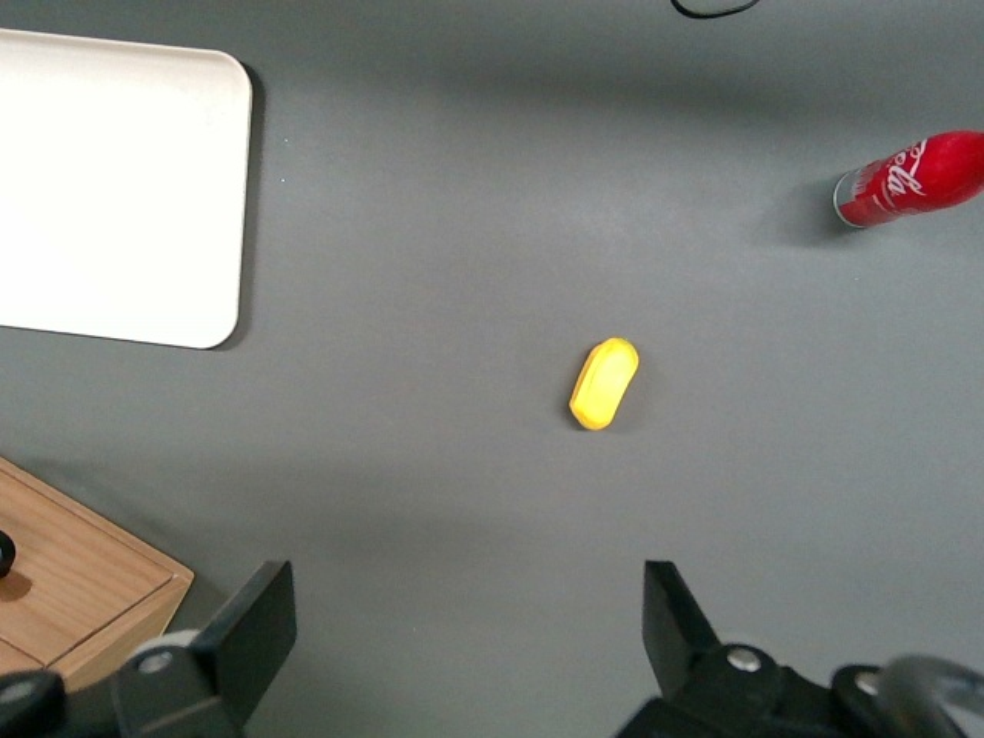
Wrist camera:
[request] What translation of the gripper, in its own frame, lands the fingertips on the bottle @ 934,176?
[reply] right by 30.3 cm / up by 15.2 cm / forward by 26.6 cm
